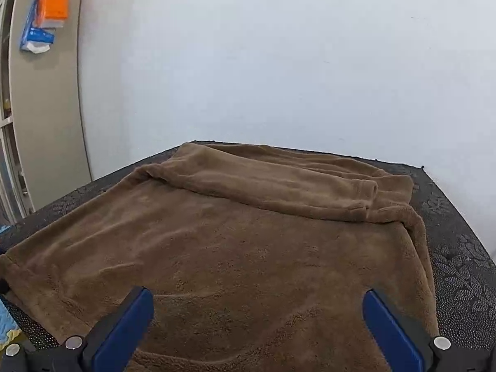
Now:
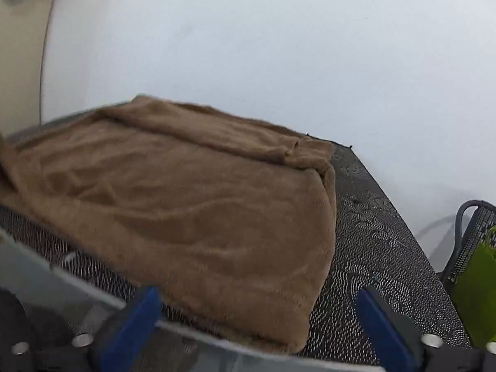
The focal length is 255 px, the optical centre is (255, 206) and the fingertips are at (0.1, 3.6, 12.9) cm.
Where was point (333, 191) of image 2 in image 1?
[426, 254]
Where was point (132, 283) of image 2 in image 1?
out of view
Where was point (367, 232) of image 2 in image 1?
[467, 304]
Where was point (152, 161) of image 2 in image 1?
[205, 246]
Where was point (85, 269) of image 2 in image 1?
out of view
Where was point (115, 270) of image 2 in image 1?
out of view
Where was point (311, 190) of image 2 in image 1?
[403, 262]
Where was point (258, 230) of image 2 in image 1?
[349, 353]
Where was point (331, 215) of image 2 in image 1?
[431, 297]
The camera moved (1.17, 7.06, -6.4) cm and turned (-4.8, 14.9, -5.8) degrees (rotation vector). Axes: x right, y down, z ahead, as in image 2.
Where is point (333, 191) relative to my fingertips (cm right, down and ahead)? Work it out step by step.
Match in image 1: (426, 254)
Lens distortion: too large to triangulate
Depth ≈ 34.4 cm
Right of the camera ≈ 10.9 cm
Down from the camera ≈ -2.2 cm
Offset = (right, down, depth) - fingertips = (10.9, -2.2, 34.4) - (0.1, 3.6, 12.9) = (10.8, -5.8, 21.5) cm
Is that point where the fingertips would close? no
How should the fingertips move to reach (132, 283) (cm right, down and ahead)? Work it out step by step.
Match in image 1: out of view, so can't triangulate
Depth ≈ 14.6 cm
Right of the camera ≈ -8.0 cm
Down from the camera ≈ 4.9 cm
Offset = (right, down, depth) - fingertips = (-8.0, 4.9, 14.6) - (0.1, 3.6, 12.9) = (-8.1, 1.3, 1.7) cm
Is that point where the fingertips would close? no
